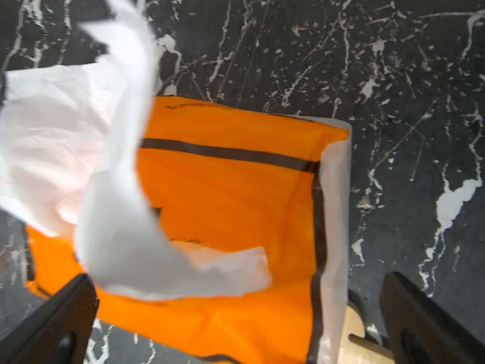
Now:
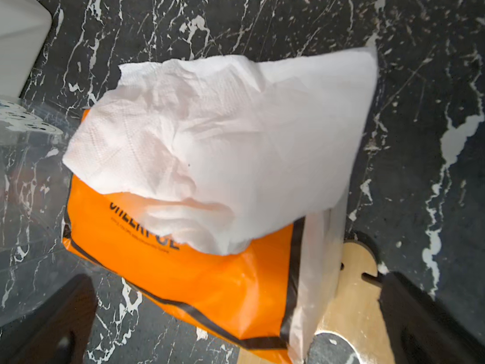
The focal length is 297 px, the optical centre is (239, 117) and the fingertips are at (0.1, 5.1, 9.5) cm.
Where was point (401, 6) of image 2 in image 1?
[401, 52]
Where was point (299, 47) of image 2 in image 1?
[286, 86]
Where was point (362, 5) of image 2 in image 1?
[359, 46]
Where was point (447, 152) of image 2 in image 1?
[442, 216]
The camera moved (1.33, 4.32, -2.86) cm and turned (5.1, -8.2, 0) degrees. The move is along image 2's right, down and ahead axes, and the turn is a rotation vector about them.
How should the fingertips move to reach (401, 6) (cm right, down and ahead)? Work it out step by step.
Same point in image 1: (401, 52)
Lens distortion: small
Without the rotation = (401, 52) rotated by (-5.1, 8.2, 0) degrees = (458, 74)
Disparity in y = 74 - 6 = 68 px
Pixels from centre = 74 - 117 = -43 px
Depth = (focal length · move down - pixels from centre · move ahead) / disparity = (297 · 4.32 - (-43) · (-2.86)) / 68 = (1283.04 - 122.98) / 68 = 1160.06 / 68 = 17.1 cm
Right of the camera ≈ 9.4 cm
Down from the camera ≈ -5.9 cm
From the fingertips = (right, down, depth) - fingertips = (9.4, -5.9, 17.1) - (0.1, 5.1, 9.5) = (9.3, -11.0, 7.6) cm
Between the fingers? no
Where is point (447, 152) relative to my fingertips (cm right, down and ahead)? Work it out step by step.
Same point in image 1: (442, 216)
Lens distortion: small
Without the rotation = (442, 216) rotated by (-5.1, 8.2, 0) degrees = (521, 261)
Disparity in y = 261 - 152 = 109 px
Pixels from centre = 261 - 117 = 144 px
Depth = (focal length · move down - pixels from centre · move ahead) / disparity = (297 · 4.32 - 144 · (-2.86)) / 109 = (1283.04 - (-411.84)) / 109 = 1694.88 / 109 = 15.5 cm
Right of the camera = (x - centre x) · depth / focal length = (447 - 239) · 15.5 / 297 = 10.9 cm
Down from the camera = (y - centre y) · depth / focal length = (152 - 117) · 15.5 / 297 = 1.8 cm
From the fingertips = (right, down, depth) - fingertips = (10.9, 1.8, 15.5) - (0.1, 5.1, 9.5) = (10.8, -3.3, 6.0) cm
Between the fingers? no
